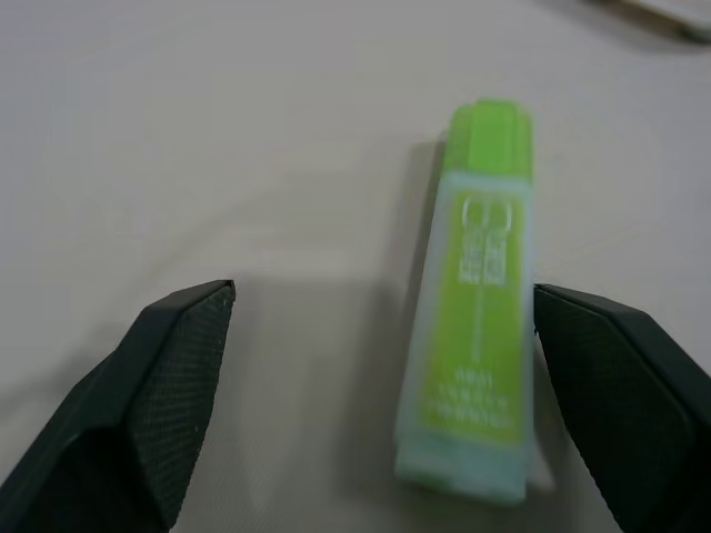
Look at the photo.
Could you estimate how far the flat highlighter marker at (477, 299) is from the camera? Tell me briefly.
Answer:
Along the camera's viewing axis, the flat highlighter marker at (477, 299) is 3.6 in out.
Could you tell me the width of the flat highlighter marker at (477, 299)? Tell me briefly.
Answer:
The flat highlighter marker at (477, 299) has a width of 0.9 in.
